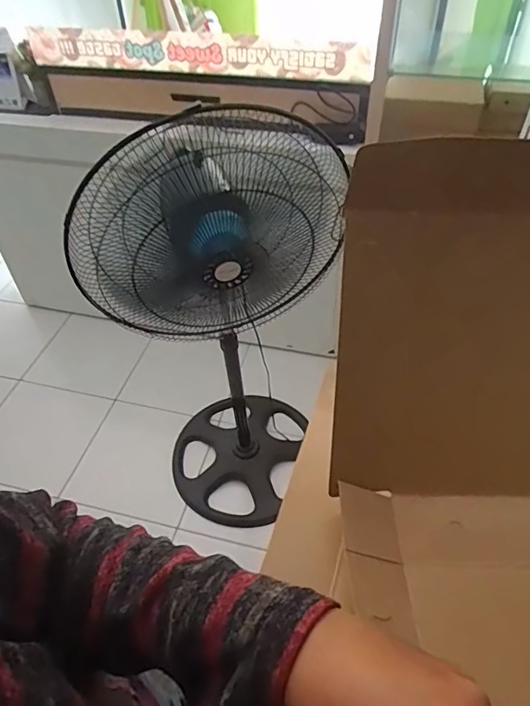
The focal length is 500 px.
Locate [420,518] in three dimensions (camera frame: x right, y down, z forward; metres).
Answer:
(0.112, 0.119, 0.359)

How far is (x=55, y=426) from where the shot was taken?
1897 mm

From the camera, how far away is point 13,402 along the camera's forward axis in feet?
6.257

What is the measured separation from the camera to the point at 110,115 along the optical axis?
155.8 cm

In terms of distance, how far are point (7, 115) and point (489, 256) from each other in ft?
5.620

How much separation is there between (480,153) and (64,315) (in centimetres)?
210.3

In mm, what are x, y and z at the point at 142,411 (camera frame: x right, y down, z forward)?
(-462, 220, 1884)

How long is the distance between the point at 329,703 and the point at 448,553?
0.174 m

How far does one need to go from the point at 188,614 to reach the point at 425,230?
0.885ft

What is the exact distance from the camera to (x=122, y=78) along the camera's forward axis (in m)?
1.525

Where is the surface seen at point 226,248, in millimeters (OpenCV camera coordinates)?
(-62, -167, 806)

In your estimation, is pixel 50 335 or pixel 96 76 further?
pixel 50 335

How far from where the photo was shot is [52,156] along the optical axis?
162.2 centimetres

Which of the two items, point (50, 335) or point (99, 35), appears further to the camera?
point (50, 335)

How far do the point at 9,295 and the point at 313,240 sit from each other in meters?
1.869

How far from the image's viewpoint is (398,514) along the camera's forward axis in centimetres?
36.2

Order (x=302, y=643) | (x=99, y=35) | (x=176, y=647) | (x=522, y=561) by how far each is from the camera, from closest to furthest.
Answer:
(x=302, y=643) < (x=176, y=647) < (x=522, y=561) < (x=99, y=35)

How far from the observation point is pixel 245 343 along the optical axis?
1.981 meters

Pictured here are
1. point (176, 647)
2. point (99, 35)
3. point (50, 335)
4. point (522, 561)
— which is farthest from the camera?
point (50, 335)

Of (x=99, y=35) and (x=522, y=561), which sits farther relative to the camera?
(x=99, y=35)

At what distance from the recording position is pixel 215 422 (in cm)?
173.6

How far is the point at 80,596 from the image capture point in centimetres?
30.2

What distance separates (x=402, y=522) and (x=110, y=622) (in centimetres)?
20.3
